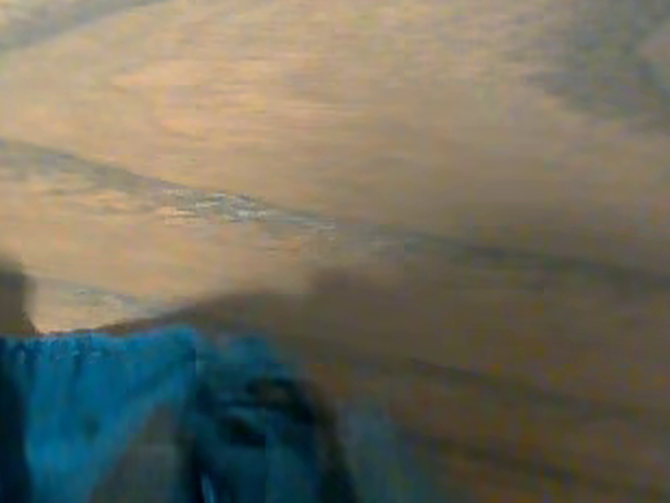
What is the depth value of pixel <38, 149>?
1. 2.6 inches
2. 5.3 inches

2

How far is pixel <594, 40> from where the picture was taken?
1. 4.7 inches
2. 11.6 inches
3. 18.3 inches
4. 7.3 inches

1

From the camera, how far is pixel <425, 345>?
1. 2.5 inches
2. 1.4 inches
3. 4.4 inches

3

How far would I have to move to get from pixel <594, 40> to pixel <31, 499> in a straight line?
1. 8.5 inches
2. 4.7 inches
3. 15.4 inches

2

